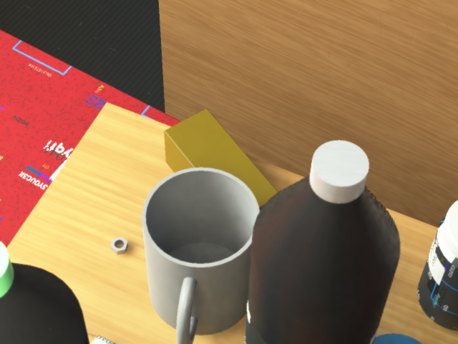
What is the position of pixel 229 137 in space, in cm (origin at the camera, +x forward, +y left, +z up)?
(85.8, 0.0, 3.0)

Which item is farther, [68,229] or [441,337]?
[68,229]

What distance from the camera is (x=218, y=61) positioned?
1349mm

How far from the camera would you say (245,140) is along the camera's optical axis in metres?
1.451

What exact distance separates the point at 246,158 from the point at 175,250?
3.90 inches

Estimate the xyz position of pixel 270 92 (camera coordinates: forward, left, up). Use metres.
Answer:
(1.335, -0.056, 0.107)

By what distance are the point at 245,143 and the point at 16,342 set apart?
3.179ft

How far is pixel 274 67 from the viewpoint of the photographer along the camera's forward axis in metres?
1.290

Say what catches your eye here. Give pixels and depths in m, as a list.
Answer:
- bottle (322, 256): 0.545 m

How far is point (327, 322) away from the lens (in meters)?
0.575

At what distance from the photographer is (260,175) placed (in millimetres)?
836

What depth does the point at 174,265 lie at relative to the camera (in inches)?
28.26

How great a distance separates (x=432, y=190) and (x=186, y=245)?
0.542 metres

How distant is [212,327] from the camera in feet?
2.604

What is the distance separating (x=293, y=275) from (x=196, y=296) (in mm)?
204

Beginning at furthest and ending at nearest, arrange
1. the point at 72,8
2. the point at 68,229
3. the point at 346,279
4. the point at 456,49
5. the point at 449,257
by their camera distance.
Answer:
1. the point at 72,8
2. the point at 456,49
3. the point at 68,229
4. the point at 449,257
5. the point at 346,279

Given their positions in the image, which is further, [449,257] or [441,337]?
[441,337]

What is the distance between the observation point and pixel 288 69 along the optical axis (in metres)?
1.278
